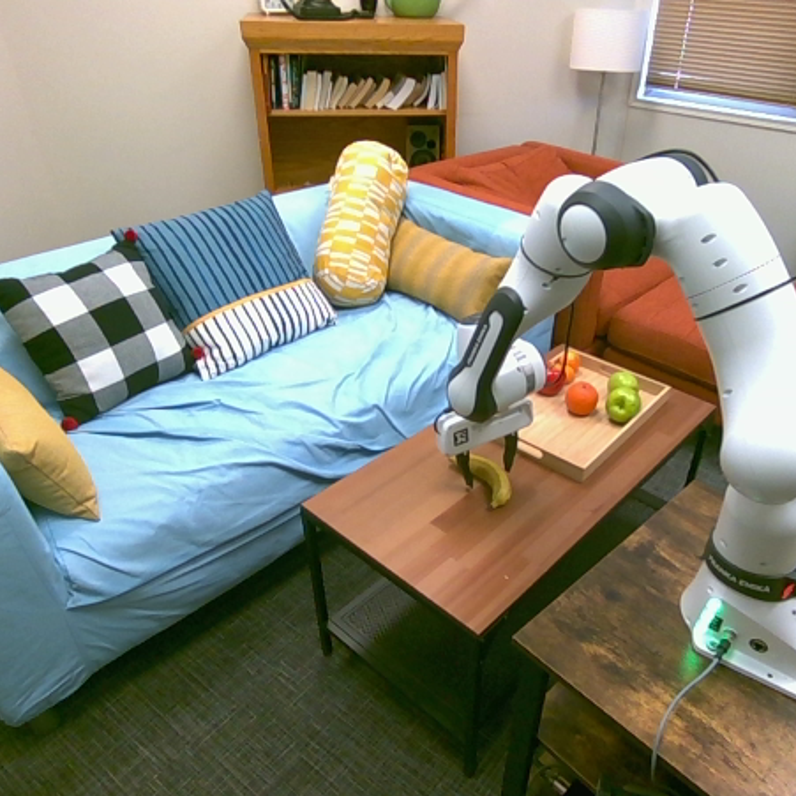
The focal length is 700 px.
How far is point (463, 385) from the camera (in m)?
1.12
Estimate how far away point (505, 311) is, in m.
1.02
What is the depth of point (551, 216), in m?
0.94
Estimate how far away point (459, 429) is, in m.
1.29
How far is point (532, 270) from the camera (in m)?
0.99
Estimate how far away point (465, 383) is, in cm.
111.9
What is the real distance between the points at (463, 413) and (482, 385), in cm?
7.2
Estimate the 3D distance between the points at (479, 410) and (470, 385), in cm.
4.3
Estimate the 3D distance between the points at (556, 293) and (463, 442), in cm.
40.0
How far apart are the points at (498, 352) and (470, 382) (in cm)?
8.2
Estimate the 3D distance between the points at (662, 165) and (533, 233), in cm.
19.6
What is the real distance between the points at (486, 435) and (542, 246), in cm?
45.5
